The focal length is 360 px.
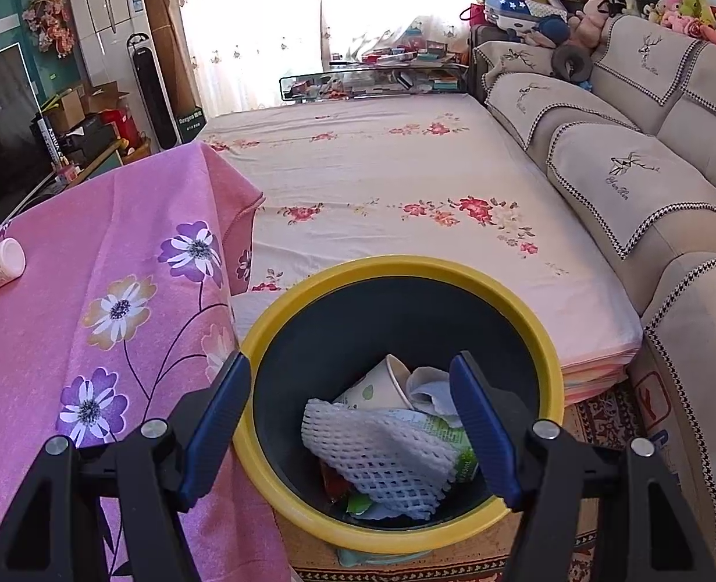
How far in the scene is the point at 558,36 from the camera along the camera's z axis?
141.8 cm

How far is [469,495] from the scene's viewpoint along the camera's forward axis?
224 mm

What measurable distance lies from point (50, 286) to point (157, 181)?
166 mm

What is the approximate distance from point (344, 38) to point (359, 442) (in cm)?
272.9

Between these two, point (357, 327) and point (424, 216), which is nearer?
point (357, 327)

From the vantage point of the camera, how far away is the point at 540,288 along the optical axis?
87.6cm

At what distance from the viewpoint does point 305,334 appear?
0.309 meters

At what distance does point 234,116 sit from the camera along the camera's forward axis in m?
2.107

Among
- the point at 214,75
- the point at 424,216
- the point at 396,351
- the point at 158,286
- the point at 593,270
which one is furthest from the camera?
the point at 214,75

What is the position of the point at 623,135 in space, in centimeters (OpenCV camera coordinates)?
(93.9, -52.4, 91.0)

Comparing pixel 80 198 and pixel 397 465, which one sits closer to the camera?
pixel 397 465

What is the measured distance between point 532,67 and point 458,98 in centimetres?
59.6

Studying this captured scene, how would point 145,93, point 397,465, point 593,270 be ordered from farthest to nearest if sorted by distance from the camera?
point 145,93 → point 593,270 → point 397,465

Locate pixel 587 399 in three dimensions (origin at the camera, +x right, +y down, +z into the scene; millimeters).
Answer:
(657, 320, 839)

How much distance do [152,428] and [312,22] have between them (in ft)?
9.180

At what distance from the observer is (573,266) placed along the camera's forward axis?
923 mm

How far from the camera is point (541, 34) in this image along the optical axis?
1.445 m

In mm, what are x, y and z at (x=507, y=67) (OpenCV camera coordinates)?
(810, -1173, 1511)

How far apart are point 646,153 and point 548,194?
0.440 meters

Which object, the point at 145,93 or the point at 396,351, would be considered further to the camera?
the point at 145,93

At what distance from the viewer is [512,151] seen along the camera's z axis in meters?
1.442

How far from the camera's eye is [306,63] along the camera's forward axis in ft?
7.419

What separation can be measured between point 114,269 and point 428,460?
309mm
